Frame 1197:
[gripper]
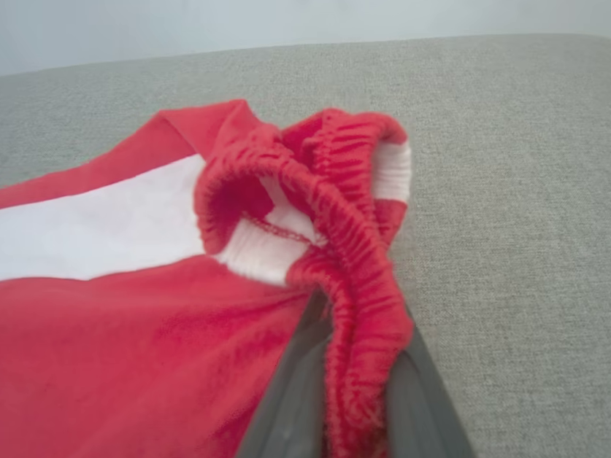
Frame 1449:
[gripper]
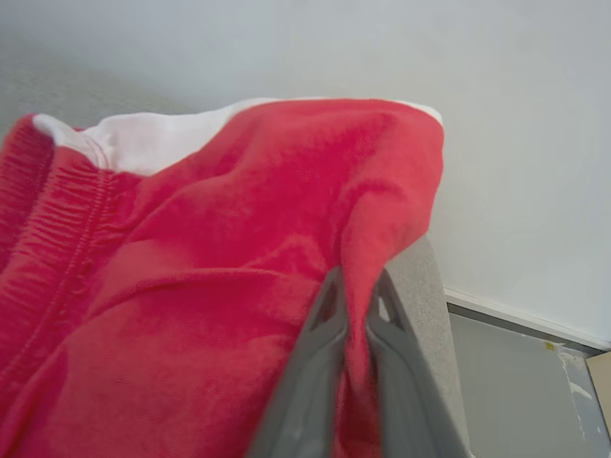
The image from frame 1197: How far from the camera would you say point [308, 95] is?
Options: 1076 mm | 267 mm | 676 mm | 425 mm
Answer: 267 mm
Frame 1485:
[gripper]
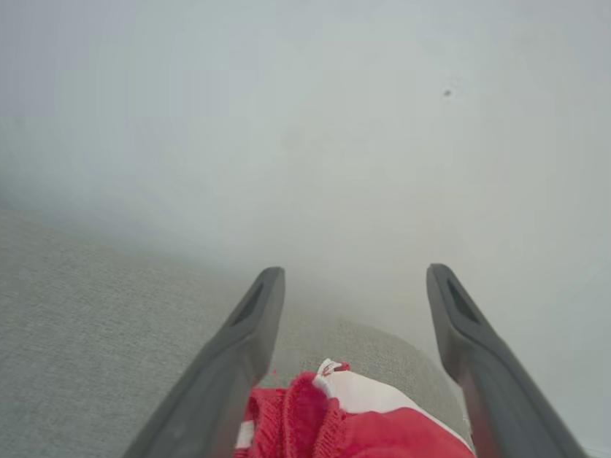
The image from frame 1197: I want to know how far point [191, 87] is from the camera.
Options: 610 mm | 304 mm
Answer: 304 mm
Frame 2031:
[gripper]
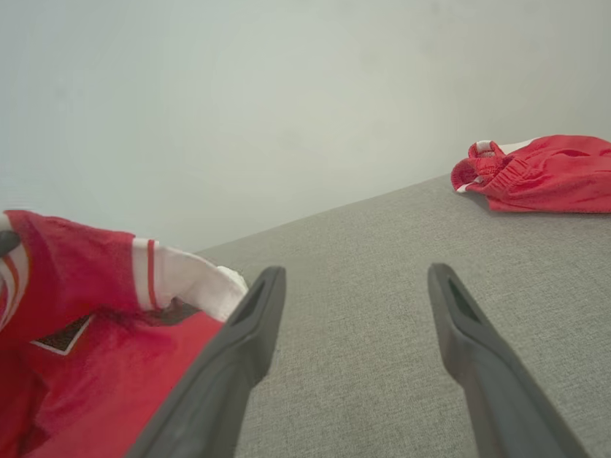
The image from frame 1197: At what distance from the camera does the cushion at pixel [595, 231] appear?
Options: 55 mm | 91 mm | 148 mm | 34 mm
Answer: 148 mm
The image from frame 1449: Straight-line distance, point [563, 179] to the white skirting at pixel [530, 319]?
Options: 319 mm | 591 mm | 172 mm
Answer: 319 mm
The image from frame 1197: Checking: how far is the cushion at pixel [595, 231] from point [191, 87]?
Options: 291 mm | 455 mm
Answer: 291 mm
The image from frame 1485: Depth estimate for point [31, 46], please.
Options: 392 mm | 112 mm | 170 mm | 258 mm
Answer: 392 mm
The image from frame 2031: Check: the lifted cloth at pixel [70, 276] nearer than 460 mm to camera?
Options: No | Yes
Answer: Yes
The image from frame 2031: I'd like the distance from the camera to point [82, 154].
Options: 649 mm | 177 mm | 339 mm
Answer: 649 mm
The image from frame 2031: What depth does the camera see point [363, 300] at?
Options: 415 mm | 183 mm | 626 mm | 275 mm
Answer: 275 mm
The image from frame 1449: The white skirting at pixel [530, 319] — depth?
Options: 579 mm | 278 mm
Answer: 579 mm
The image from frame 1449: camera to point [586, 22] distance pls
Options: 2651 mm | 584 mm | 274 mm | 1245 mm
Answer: 274 mm
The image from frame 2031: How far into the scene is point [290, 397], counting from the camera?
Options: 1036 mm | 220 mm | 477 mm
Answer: 220 mm
